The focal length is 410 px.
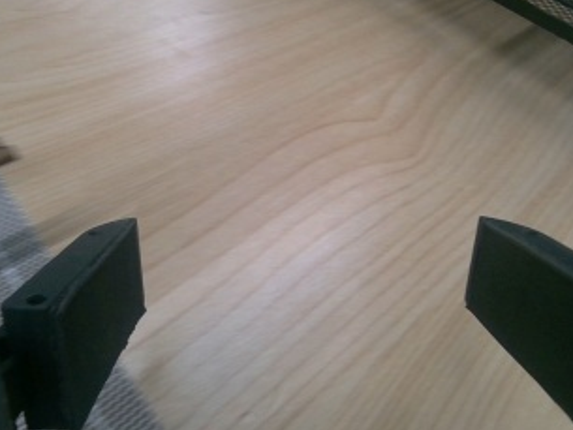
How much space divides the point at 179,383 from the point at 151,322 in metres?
0.021

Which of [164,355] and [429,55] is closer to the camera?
[164,355]

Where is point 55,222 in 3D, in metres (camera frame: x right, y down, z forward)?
(-0.082, 0.003, 0.139)

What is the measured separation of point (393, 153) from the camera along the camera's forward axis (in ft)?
0.600

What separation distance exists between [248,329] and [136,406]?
0.039 meters

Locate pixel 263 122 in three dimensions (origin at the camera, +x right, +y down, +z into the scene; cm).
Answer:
(-1.0, -4.1, 18.0)

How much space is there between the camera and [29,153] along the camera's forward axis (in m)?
0.152

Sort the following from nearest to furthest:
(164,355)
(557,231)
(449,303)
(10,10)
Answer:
1. (164,355)
2. (449,303)
3. (557,231)
4. (10,10)

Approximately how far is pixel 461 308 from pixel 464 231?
34 mm

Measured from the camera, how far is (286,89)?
194 millimetres

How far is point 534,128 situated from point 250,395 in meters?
0.185

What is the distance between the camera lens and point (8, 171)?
5.76 inches

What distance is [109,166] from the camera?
15.5cm

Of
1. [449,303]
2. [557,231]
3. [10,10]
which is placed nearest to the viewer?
[449,303]

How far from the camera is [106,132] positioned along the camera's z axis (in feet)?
0.537

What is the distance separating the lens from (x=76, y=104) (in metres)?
0.169

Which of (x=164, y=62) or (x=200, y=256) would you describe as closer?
(x=200, y=256)

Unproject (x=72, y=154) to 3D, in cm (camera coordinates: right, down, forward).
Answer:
(-8.4, -2.4, 15.5)

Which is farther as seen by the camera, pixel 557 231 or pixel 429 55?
pixel 429 55

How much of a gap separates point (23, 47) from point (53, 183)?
0.084 metres

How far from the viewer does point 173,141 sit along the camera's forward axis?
0.166m

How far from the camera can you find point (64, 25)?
19.6cm

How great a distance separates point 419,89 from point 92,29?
0.167m
